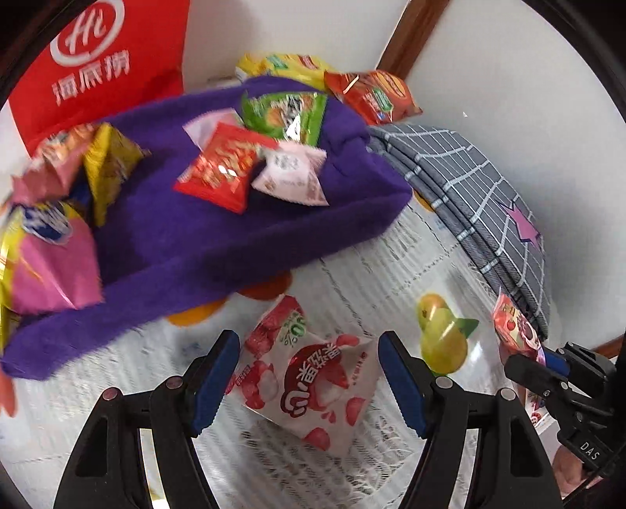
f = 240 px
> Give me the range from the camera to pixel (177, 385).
It's roughly 0.070m from the lens.
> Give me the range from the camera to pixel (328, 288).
It's roughly 0.155m from the lens.
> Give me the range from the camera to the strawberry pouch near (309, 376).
It's roughly 0.112m from the lens.
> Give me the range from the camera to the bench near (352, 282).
It's roughly 0.162m from the lens.
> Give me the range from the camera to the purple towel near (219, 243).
It's roughly 0.109m from the lens.
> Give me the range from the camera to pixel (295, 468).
It's roughly 0.098m from the lens.
